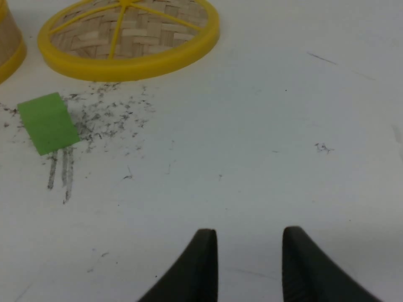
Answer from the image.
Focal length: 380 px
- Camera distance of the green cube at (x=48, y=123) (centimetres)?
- 32.7 cm
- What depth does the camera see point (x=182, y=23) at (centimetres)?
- 46.2 cm
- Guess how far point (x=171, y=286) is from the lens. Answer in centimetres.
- 8.3 cm
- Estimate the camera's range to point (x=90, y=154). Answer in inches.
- 13.2 in
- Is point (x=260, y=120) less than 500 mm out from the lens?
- yep
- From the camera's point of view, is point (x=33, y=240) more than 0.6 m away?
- nope
